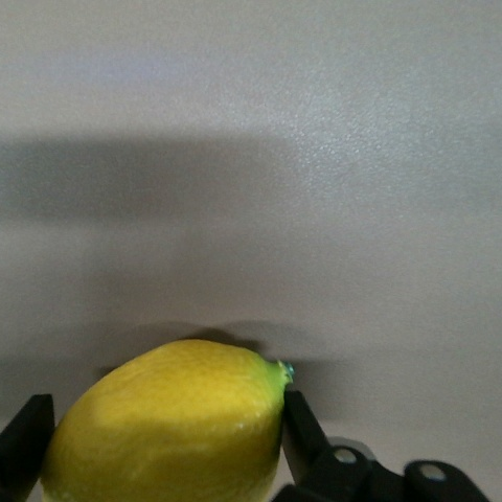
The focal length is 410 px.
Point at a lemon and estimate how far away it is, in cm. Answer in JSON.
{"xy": [179, 426], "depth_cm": 11.4}
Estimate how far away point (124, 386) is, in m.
0.125
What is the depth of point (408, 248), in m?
0.144
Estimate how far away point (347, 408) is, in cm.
15.9
